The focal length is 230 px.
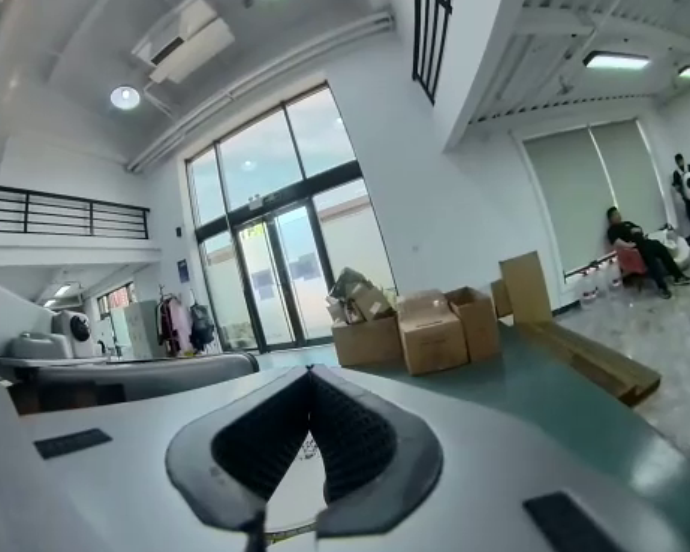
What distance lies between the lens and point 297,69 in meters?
2.918

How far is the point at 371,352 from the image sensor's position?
2588 mm

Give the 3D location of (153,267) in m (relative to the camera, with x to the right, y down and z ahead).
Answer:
(-4.072, -0.122, 3.813)

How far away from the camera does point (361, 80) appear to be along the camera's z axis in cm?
291.1

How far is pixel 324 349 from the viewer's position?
3.438 meters

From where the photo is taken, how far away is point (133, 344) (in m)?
3.633

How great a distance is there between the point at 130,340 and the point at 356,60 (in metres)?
7.246

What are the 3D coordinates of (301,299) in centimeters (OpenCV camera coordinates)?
(-69.9, 39.7, 363.4)

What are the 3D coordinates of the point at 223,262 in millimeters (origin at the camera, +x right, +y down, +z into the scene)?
(-2246, -228, 3819)

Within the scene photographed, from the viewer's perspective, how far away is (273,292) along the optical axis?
12.167ft

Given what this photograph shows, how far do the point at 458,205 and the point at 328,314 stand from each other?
247.1 centimetres

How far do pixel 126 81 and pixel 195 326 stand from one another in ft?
15.589

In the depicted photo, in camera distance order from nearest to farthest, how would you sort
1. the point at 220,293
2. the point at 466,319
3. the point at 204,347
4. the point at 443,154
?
the point at 466,319, the point at 443,154, the point at 204,347, the point at 220,293

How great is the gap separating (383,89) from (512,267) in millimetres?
3150

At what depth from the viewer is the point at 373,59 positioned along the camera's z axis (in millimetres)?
2804

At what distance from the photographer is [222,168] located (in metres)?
3.698

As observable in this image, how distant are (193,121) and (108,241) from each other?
2.760 m

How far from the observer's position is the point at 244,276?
3.753 metres

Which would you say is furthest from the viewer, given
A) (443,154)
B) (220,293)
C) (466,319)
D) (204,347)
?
(220,293)

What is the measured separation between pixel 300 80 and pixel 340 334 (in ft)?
13.271

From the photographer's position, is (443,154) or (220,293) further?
(220,293)

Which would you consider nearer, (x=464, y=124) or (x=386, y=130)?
(x=464, y=124)

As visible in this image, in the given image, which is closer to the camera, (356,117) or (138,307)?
(356,117)
